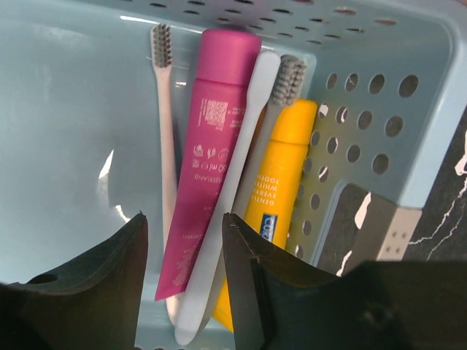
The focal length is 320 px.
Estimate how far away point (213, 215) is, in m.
0.165
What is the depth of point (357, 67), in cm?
13.8
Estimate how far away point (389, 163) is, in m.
0.117
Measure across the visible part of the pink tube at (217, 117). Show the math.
Real size: about 13.5 cm
Endpoints: (188, 279), (233, 31)
Size in the image = sqrt((233 - 188)^2 + (279 - 31)^2) = 252 px
